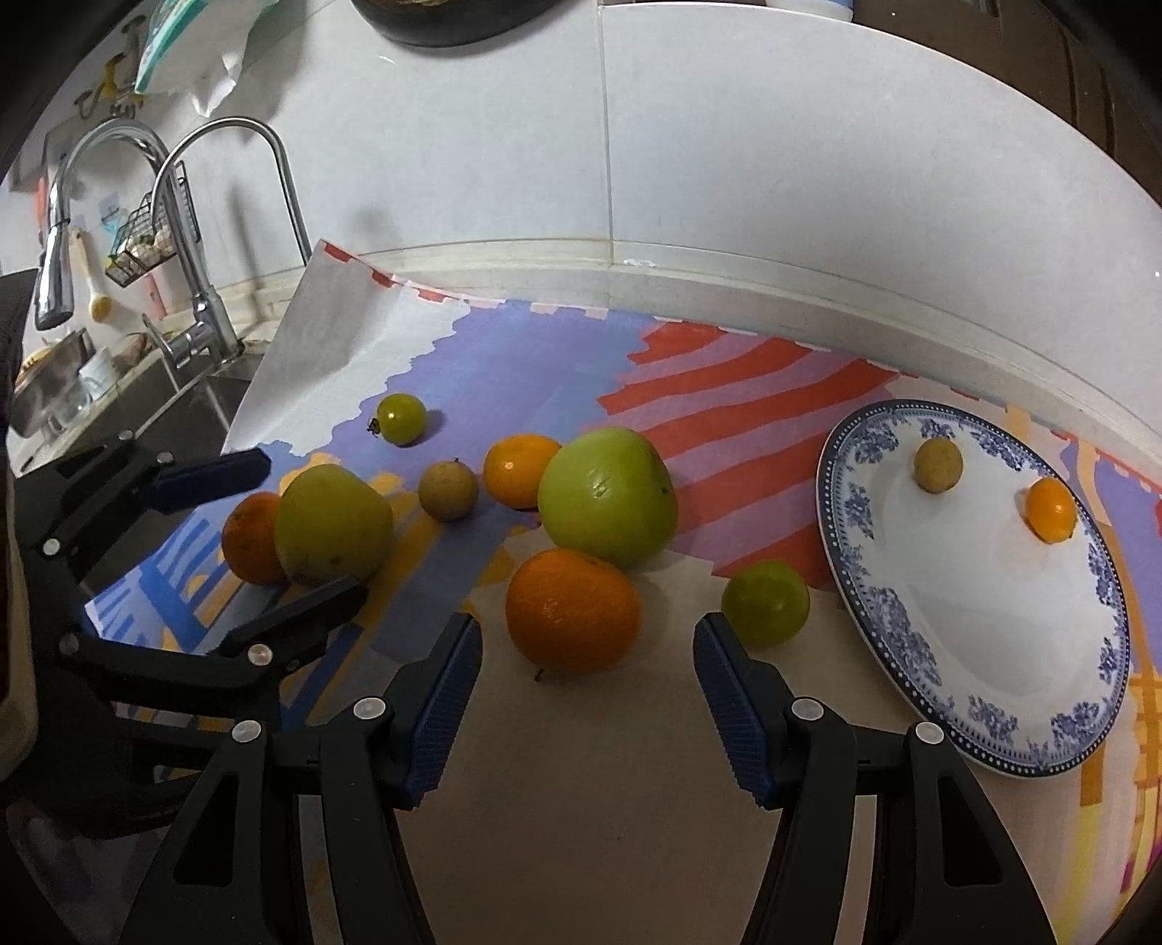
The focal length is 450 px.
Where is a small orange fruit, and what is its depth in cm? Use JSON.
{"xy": [571, 608], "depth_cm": 11.8}
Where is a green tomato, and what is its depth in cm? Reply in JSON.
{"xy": [401, 415], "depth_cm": 21.3}
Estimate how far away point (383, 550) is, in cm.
15.8
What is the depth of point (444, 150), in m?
0.26
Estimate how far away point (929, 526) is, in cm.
16.3
